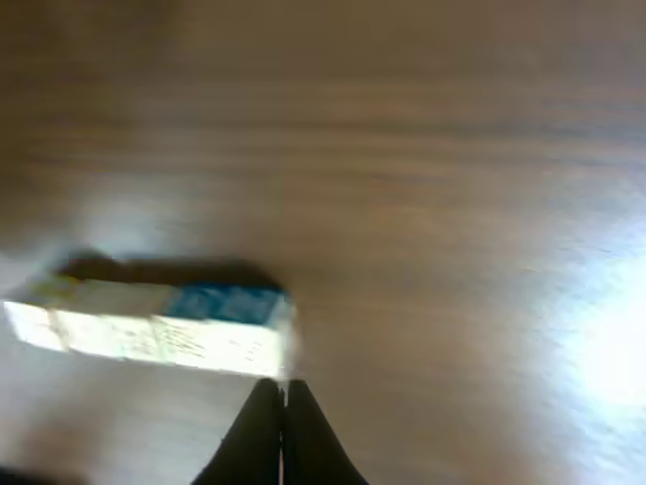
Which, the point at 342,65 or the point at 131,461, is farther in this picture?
the point at 131,461

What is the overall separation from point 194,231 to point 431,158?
11.5 cm

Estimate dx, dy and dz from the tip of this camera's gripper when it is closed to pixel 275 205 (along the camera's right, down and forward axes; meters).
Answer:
(-0.012, -0.051, 0.101)

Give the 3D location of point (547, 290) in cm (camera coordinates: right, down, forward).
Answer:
(9.1, 1.9, 18.7)

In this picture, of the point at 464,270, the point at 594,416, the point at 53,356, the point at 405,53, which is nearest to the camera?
the point at 405,53

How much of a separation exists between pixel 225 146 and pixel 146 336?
10.1 cm

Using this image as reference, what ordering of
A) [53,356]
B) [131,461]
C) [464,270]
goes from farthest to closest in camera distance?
[131,461] > [53,356] > [464,270]

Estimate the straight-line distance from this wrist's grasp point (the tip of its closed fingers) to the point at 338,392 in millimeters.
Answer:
154

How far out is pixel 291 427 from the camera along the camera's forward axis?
2.80 inches

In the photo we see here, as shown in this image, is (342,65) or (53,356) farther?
(53,356)

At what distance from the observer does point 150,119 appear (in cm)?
18.9

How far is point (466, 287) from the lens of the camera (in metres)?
0.194

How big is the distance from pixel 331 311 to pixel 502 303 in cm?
7.6

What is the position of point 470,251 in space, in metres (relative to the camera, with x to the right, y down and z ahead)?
(0.060, 0.004, 0.186)

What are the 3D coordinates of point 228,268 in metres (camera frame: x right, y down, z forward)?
(-0.048, 0.013, 0.218)

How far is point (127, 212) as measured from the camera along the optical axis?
0.215 m

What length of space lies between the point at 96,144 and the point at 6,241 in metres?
0.104

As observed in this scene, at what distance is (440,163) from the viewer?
0.565 feet

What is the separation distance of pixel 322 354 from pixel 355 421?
0.159 ft

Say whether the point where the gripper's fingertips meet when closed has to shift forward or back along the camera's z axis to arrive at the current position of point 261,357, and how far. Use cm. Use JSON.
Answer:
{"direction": "forward", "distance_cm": 10.6}

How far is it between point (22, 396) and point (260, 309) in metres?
0.255

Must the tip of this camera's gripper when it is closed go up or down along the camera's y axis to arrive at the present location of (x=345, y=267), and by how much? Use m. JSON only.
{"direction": "up", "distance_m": 0.023}

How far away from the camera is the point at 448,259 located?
19.0 centimetres

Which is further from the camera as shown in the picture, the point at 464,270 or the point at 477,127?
the point at 464,270

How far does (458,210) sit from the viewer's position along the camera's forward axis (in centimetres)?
17.9

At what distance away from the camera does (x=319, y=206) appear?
19.1 cm

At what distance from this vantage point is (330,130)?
0.175 metres
